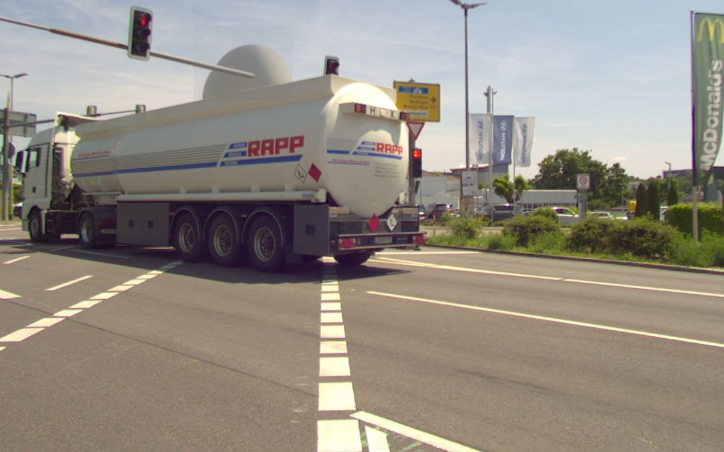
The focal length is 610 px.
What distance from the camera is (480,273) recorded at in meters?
13.6

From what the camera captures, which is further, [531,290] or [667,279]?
[667,279]

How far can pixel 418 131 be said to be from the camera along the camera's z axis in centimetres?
1043

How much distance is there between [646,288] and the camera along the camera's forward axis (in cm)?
1140

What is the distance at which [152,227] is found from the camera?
13.6 metres

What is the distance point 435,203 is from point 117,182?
872 centimetres

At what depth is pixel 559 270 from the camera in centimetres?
1496

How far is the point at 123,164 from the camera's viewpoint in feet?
49.5

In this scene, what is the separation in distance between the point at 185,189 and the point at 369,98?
16.9 ft

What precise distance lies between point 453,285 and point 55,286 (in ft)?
22.8

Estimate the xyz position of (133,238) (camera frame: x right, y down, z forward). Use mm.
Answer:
(-5361, 292, 14239)

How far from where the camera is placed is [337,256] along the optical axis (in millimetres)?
9799

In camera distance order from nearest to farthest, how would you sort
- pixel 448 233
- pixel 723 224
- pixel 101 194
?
1. pixel 448 233
2. pixel 101 194
3. pixel 723 224

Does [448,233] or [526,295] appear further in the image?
[448,233]

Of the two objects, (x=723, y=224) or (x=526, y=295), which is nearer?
(x=526, y=295)

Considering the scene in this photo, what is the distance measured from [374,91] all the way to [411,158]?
1.25 m

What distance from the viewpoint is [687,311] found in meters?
8.50

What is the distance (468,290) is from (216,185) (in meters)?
5.35

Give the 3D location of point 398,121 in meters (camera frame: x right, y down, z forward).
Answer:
(0.60, -1.69, 10.05)

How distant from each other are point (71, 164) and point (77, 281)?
7.61 metres

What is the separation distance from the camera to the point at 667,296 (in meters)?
10.1

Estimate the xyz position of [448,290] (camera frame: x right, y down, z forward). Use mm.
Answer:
(1433, 1040, 10287)

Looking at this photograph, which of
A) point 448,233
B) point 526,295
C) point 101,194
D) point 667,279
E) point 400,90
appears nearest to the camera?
point 526,295
